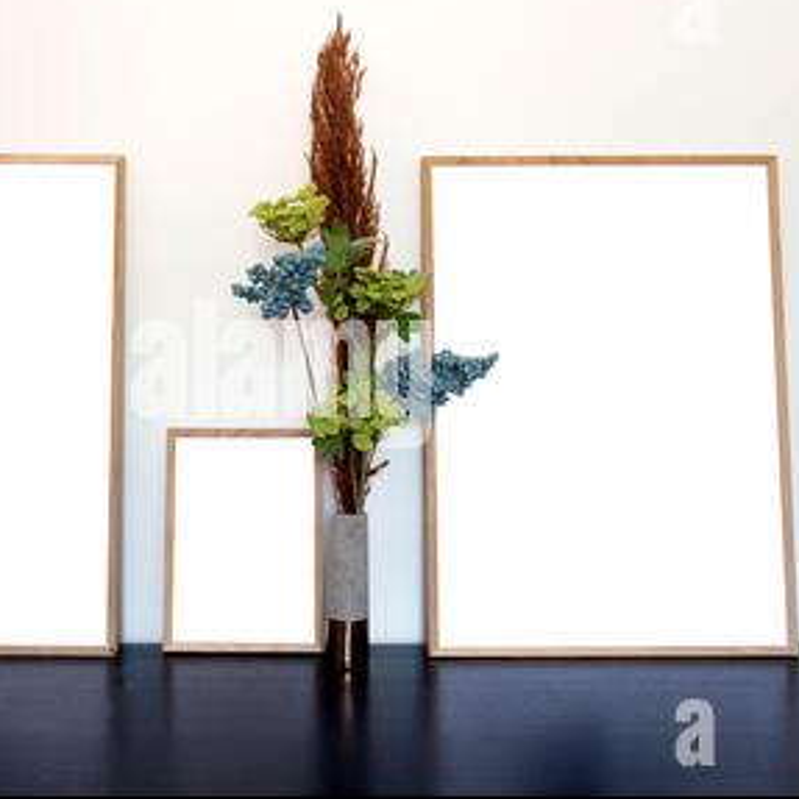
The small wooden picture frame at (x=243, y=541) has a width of 0.22 m.
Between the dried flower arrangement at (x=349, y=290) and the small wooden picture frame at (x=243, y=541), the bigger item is the dried flower arrangement.
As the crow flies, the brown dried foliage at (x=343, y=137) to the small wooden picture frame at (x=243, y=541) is 0.59 m.
